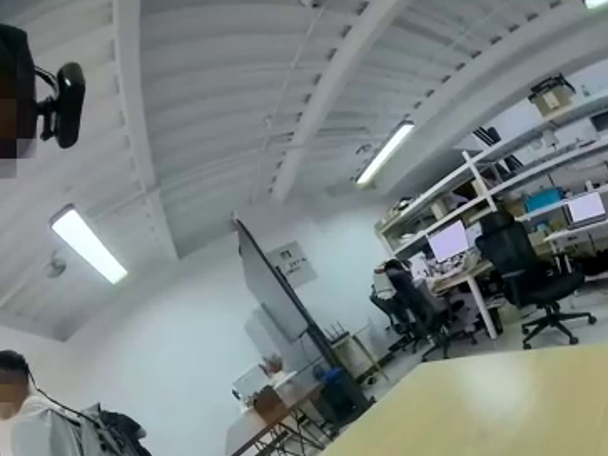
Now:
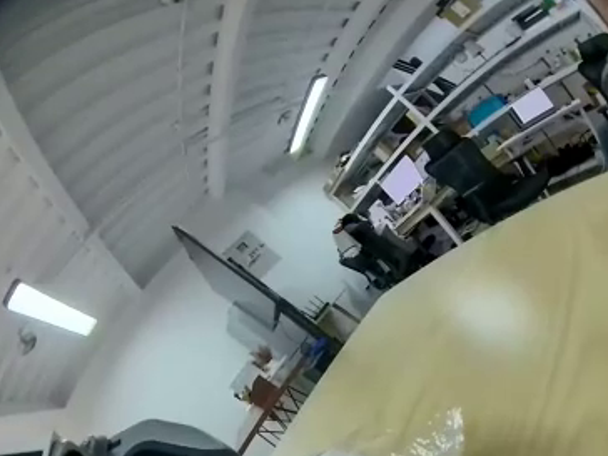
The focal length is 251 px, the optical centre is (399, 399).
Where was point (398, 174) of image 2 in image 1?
[447, 235]
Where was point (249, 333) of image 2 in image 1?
[267, 337]
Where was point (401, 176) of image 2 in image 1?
[450, 237]
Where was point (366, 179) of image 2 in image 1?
[416, 229]
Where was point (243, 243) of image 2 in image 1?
[287, 251]
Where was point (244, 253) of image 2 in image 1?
[286, 260]
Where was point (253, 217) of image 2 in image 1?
[303, 230]
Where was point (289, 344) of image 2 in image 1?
[302, 362]
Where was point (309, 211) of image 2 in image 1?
[356, 241]
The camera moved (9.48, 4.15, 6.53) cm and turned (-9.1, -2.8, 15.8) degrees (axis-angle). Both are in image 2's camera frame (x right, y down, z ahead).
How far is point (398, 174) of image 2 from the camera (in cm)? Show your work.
Match in image 1: (447, 235)
Lens distortion: too large to triangulate
Estimated depth ≈ 226.7 cm
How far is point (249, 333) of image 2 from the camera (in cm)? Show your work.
Match in image 1: (267, 337)
Lens distortion: too large to triangulate
Estimated depth ≈ 237.7 cm
